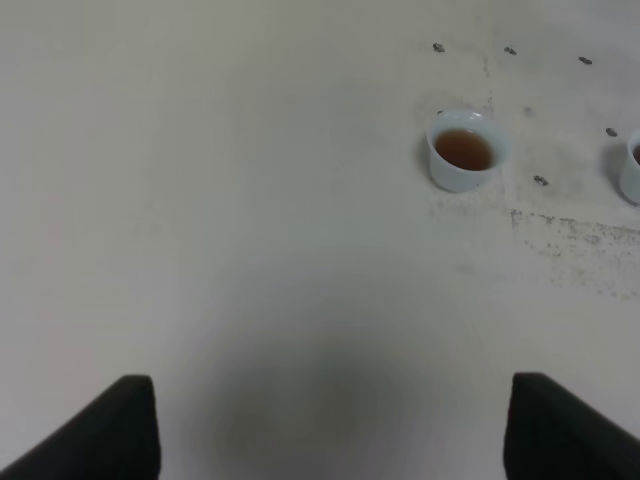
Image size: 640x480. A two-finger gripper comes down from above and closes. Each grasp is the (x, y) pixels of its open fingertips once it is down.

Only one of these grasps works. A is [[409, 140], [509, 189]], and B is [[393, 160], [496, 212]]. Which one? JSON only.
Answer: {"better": "A", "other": "slips"}

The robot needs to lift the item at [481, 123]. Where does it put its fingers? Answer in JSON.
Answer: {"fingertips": [[407, 145], [511, 185]]}

